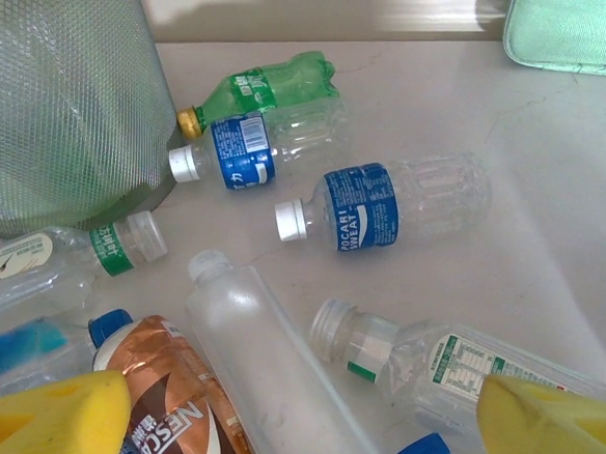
A person stands across from the camera looking straight at it. To that person, is the white-labelled bottle at [446, 364] on the left or right side of the brown coffee bottle at [171, 415]?
(A) left
(B) right
-> (A) left
Name the side of the brown coffee bottle at [171, 415] where the white-labelled bottle at [446, 364] isn't, left or right.
(A) right
(B) left
-> (B) left
